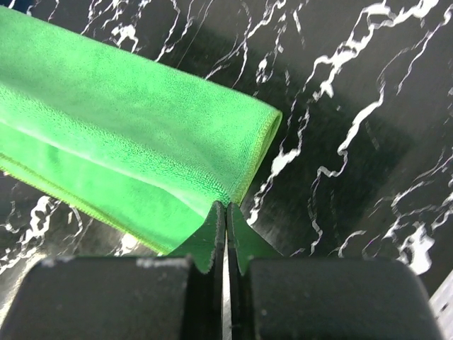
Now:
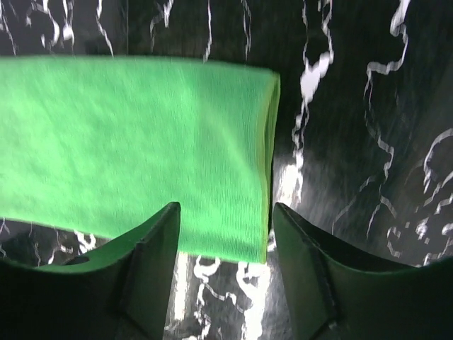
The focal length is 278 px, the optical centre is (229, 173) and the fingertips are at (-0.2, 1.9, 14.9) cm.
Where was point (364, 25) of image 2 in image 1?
[323, 141]
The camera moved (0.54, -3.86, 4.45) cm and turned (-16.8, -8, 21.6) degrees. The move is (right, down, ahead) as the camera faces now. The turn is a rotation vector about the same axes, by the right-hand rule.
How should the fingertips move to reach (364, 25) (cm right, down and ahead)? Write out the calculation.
Same point in image 1: (323, 141)
Lens distortion: small, but the shift is too small to rely on once the turn is undone
Depth by eye ≈ 15.0 cm
Right of the camera ≈ 7.4 cm
Down from the camera ≈ -8.1 cm
Offset = (right, down, depth) - fingertips = (7.4, -8.1, 15.0) - (-0.2, 1.9, 14.9) = (7.6, -10.0, 0.1) cm
Between the fingers? no
